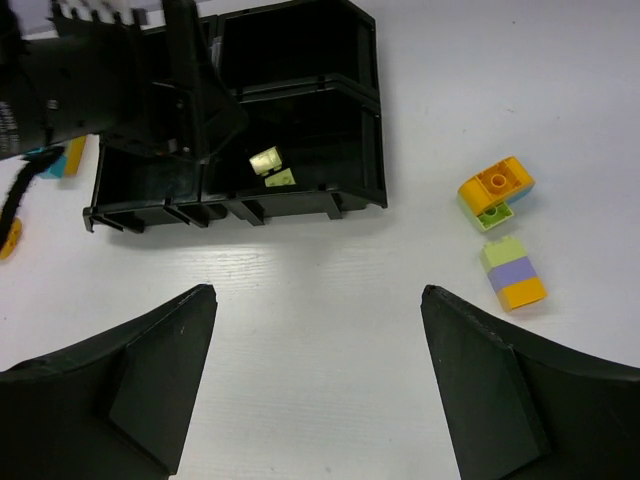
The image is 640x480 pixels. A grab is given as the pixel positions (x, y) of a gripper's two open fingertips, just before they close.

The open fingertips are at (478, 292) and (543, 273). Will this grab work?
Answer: Yes

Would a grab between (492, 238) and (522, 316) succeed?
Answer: Yes

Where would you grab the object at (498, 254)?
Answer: [[479, 285], [535, 266]]

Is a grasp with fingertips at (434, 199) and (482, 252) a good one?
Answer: No

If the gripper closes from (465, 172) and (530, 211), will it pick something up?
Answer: Yes

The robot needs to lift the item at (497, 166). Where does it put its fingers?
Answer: [[448, 198], [539, 192]]

